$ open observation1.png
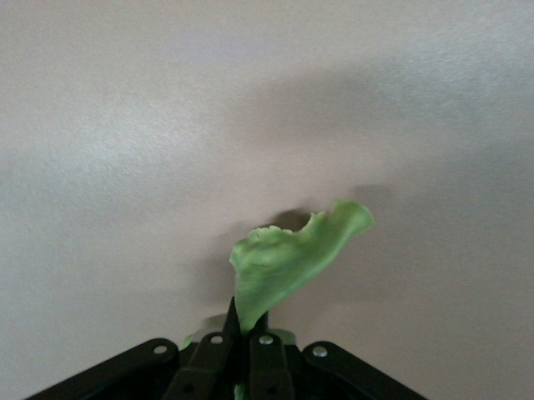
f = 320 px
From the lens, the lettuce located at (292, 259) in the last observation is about 136 millimetres away.
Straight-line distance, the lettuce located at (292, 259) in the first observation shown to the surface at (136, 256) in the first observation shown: 91 millimetres.
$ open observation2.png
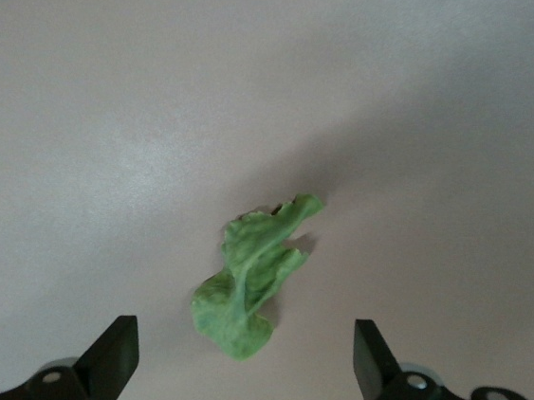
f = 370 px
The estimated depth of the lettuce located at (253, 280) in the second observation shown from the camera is 243 millimetres.
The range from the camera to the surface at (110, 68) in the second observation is 246 millimetres.
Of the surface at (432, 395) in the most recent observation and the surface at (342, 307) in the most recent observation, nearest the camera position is the surface at (432, 395) in the most recent observation.
